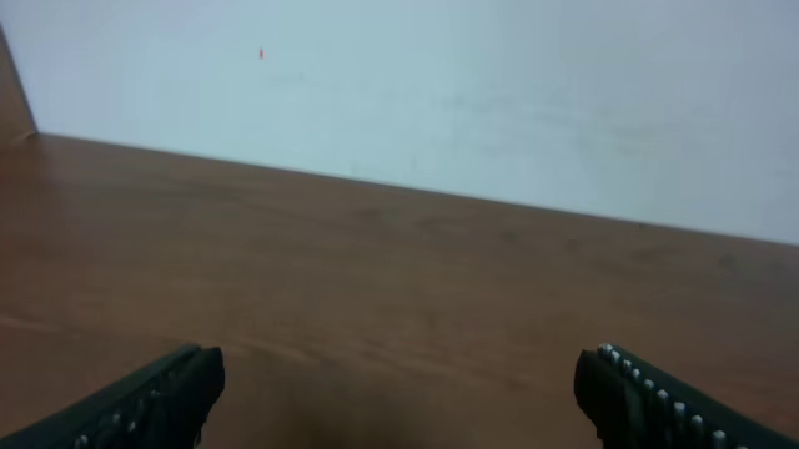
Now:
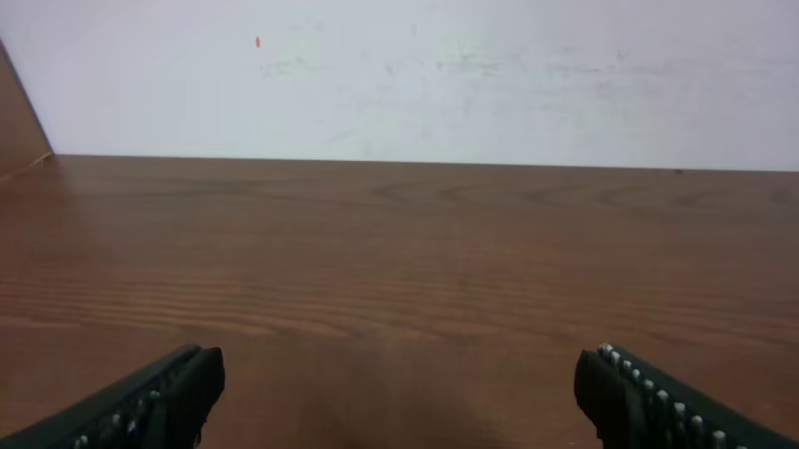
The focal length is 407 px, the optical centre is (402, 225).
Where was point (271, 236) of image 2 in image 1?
[254, 250]
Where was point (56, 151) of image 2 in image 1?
[41, 130]
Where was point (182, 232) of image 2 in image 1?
[167, 236]
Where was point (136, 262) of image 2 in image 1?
[118, 264]
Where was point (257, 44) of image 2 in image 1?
[261, 55]
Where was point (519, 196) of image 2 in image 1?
[495, 234]
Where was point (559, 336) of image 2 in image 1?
[514, 382]
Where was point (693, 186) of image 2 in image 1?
[655, 242]
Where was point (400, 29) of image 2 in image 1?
[401, 61]
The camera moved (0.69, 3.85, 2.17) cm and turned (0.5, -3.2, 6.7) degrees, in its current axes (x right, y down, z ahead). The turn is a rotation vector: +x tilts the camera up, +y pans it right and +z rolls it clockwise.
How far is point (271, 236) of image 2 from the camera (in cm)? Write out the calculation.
Same point in image 1: (254, 250)
Lens distortion: small
With the camera's turn undone = (254, 250) rotated by (-0.5, 3.2, -6.7) degrees = (283, 269)
Disparity in y = 269 - 236 = 33 px
Pixels from centre = 269 - 225 = 44 px
Depth = (focal length * move down - pixels from centre * move ahead) / disparity = (407 * 3.85 - 44 * 2.17) / 33 = (1566.95 - 95.48) / 33 = 1471.47 / 33 = 44.6 cm
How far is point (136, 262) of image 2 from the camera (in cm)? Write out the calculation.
Same point in image 1: (118, 264)
Lens distortion: small
With the camera's turn undone = (118, 264) rotated by (-0.5, 3.2, -6.7) degrees = (157, 297)
Disparity in y = 297 - 262 = 35 px
Pixels from centre = 297 - 225 = 72 px
Depth = (focal length * move down - pixels from centre * move ahead) / disparity = (407 * 3.85 - 72 * 2.17) / 35 = (1566.95 - 156.24) / 35 = 1410.71 / 35 = 40.3 cm
